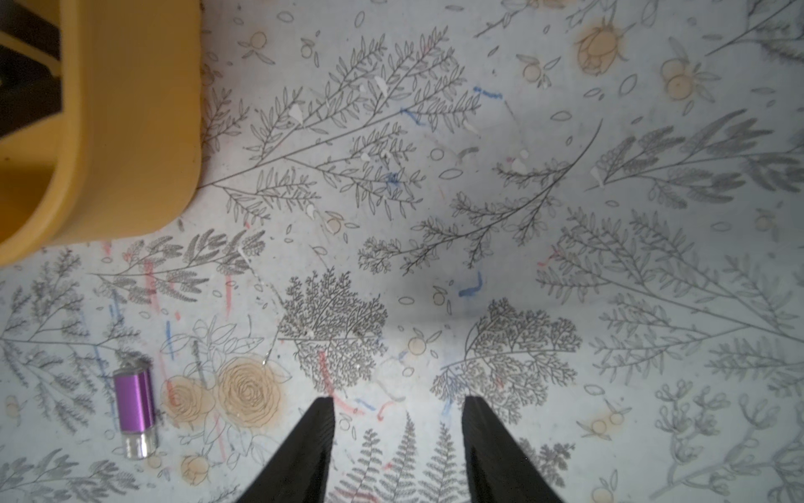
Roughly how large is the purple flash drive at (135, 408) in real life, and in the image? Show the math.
True size ~ 5.0 cm
Edges: (130, 366), (142, 458)
Apparent size = sqrt((142 - 130)**2 + (458 - 366)**2) = 93 px
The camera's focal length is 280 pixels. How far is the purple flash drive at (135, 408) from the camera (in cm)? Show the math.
Distance = focal length * true size / apparent size = 280 * 5.0 / 93 = 15.1 cm
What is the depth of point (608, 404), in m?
0.137
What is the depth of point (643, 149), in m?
0.129
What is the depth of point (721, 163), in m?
0.125
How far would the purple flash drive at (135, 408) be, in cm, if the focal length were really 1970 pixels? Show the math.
Distance = focal length * true size / apparent size = 1970 * 5.0 / 93 = 105.9 cm
